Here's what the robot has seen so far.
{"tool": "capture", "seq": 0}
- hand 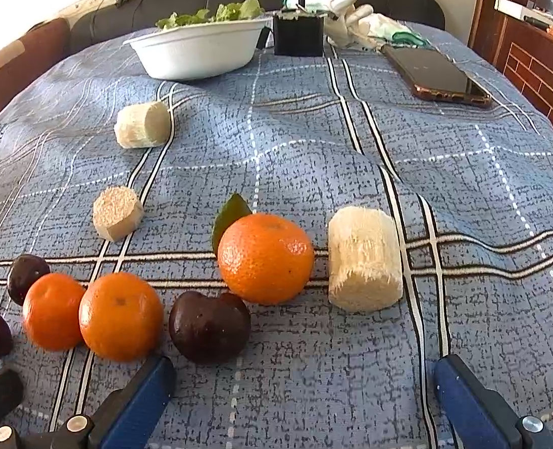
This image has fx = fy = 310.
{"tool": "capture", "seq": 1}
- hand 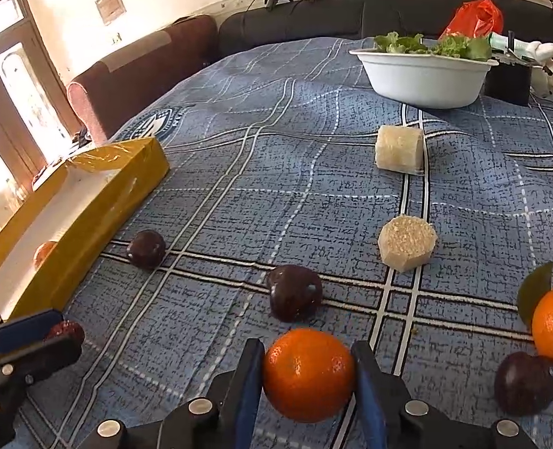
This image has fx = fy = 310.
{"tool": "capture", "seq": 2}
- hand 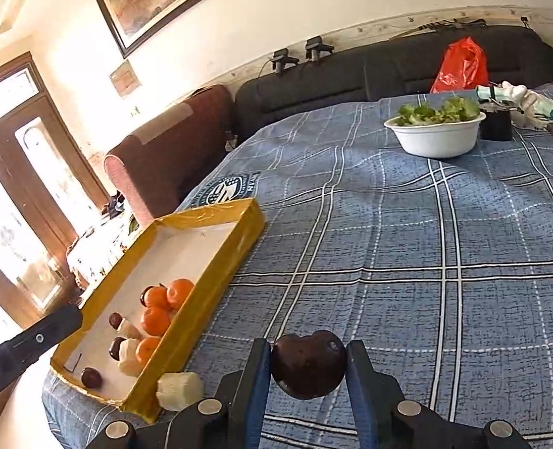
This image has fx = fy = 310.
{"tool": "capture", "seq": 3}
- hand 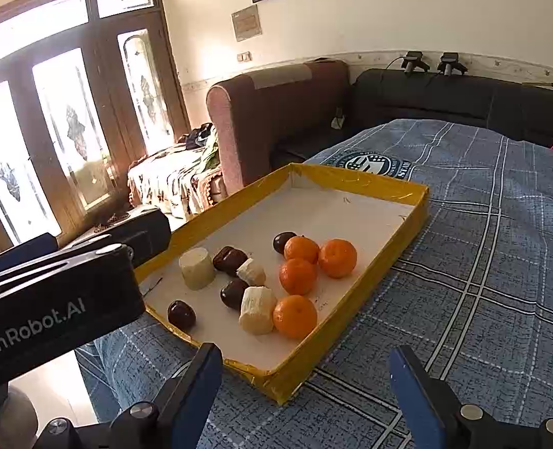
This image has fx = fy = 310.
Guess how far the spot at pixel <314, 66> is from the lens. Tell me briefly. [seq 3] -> Roughly 166.5 centimetres from the viewpoint.
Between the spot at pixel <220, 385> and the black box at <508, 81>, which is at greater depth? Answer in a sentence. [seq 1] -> The black box at <508, 81> is the more distant one.
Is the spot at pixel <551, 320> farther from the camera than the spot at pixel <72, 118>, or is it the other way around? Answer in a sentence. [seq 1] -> That's the spot at pixel <72, 118>.
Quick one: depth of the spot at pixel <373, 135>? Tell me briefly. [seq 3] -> Looks like 67.5 centimetres.
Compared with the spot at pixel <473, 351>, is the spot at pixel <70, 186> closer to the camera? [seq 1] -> nope
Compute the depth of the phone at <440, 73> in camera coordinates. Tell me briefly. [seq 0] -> Maybe 25.2 centimetres.
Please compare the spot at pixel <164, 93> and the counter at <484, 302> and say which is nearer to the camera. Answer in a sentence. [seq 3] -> The closer one is the counter at <484, 302>.
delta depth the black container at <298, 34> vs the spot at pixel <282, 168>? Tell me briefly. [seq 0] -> Roughly 12.3 centimetres.
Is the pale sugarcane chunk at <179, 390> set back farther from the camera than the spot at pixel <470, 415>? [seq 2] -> yep
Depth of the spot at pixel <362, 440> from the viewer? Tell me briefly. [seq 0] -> Maybe 8.1 centimetres.
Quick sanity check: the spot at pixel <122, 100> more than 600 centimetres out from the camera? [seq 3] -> nope
